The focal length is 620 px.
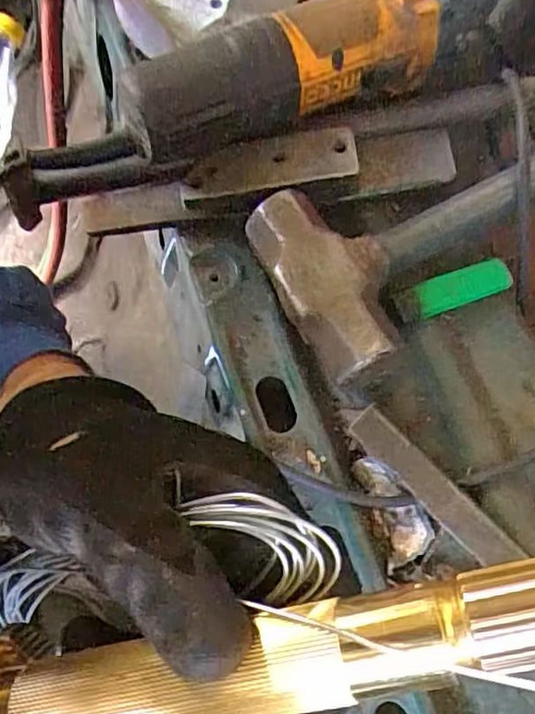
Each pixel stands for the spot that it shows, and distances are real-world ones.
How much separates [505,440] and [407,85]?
0.253 metres

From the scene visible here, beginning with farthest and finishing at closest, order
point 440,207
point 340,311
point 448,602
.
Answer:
point 440,207, point 340,311, point 448,602

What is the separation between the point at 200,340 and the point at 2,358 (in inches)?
8.73

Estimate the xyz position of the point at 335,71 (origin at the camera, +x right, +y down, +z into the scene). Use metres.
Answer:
(0.043, -0.172, 0.399)

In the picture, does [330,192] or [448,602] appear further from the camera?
[330,192]

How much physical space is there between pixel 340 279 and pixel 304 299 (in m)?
0.024

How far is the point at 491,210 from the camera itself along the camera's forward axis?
40.1 centimetres

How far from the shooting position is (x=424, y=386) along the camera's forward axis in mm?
375

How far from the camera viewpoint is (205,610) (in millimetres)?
157

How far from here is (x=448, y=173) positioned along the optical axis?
424mm

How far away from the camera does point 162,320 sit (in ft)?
1.722

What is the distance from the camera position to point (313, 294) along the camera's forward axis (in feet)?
1.209

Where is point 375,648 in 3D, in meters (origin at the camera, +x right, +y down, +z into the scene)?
(0.028, 0.075, 0.151)

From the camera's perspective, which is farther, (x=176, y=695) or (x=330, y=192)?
(x=330, y=192)

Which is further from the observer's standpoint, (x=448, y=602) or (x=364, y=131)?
(x=364, y=131)

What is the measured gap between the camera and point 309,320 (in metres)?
0.371

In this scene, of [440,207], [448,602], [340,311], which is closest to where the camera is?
[448,602]

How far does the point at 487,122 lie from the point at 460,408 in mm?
199

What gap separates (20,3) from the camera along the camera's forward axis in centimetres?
72.0

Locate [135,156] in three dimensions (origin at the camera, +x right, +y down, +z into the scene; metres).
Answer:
(-0.083, -0.125, 0.414)

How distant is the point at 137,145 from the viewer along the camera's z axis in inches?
16.05

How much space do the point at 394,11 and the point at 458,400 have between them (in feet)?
0.814

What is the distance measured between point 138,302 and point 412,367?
11.43 inches
